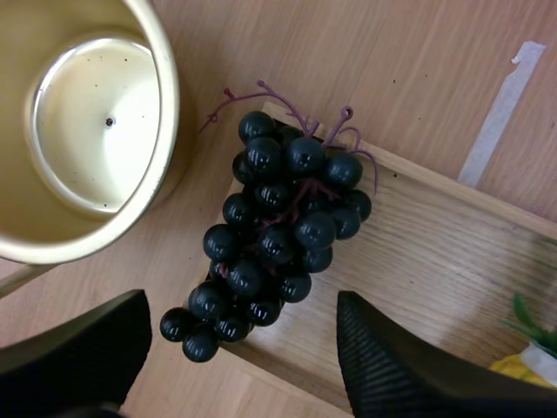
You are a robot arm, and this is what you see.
Relative to the surface at x=259, y=127, the surface at x=89, y=184 is further back by 7.1 cm.
From the surface at x=89, y=184 to the grapes at x=279, y=233 it is 16.3 cm.
Seen from the camera, the surface at x=108, y=161 lies at a depth of 24.4 cm.
From the lens, the pot at x=96, y=140 is about 24.4 cm away.
